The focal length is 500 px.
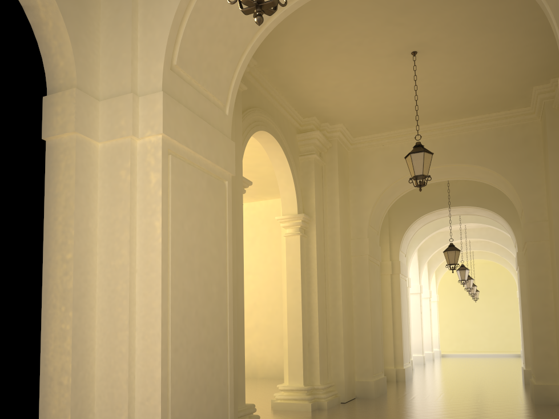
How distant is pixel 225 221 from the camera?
602 centimetres

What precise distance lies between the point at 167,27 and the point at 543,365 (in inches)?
395

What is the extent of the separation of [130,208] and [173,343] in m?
1.38

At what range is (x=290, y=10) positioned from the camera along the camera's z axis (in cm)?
640

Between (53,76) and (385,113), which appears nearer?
(53,76)

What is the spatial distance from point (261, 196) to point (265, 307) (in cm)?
413

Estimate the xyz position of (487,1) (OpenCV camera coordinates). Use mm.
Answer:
(3173, -3115, 8209)

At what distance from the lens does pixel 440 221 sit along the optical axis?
21.6 metres

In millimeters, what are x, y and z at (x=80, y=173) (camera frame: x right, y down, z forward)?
(-1920, -336, 4925)

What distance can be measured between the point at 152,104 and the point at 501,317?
3538cm

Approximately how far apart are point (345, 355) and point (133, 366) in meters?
7.71

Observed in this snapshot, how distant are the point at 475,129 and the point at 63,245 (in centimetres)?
1027

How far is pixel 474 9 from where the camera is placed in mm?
8385

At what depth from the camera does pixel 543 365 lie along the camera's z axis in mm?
10506

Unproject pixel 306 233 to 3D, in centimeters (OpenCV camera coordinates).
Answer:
(61, 56, 1151)

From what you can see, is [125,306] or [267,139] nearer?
[125,306]

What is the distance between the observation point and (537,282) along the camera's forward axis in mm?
10965

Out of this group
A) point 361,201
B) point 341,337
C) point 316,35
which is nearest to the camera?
point 316,35

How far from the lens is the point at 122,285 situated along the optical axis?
15.6ft

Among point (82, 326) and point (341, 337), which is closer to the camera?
point (82, 326)

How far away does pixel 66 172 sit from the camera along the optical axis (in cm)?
492

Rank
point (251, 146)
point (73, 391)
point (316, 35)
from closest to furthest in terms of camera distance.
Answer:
point (73, 391) < point (316, 35) < point (251, 146)

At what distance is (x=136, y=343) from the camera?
15.3 feet
